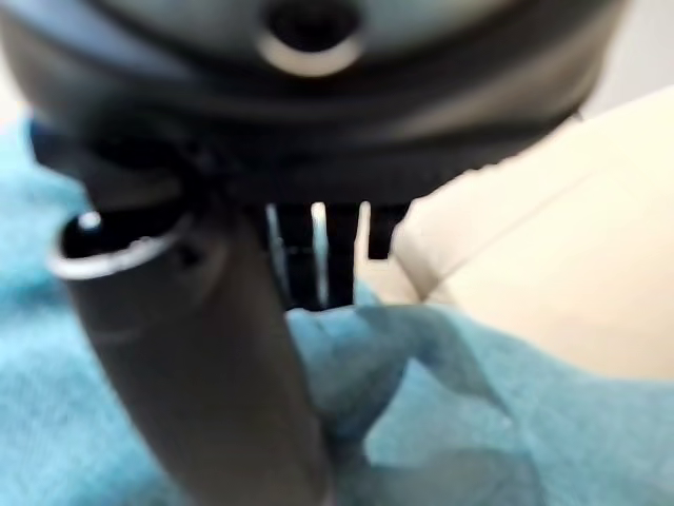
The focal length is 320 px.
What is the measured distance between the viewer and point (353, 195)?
6.5 cm

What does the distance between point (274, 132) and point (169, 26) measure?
0.060 ft

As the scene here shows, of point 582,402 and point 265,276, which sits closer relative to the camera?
point 265,276

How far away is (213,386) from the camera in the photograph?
0.205 ft

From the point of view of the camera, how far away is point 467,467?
0.392 ft

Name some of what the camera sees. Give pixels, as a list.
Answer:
- cushion (506, 422)

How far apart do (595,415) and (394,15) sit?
0.542 ft

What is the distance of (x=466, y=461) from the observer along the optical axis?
12.0 cm

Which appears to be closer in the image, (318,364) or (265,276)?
(265,276)

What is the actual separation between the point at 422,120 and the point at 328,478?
10.1 centimetres

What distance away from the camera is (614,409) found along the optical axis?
13.3 cm

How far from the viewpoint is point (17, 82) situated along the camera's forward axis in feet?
0.162

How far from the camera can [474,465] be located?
120 mm

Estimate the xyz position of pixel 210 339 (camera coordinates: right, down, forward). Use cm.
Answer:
(-2.3, 1.4, 5.9)

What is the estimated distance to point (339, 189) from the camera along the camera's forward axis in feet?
0.208

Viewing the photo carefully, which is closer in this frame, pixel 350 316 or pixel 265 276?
pixel 265 276

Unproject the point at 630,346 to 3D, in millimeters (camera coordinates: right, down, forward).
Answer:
(231, 65, 249)

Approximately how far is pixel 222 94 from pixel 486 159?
48 mm
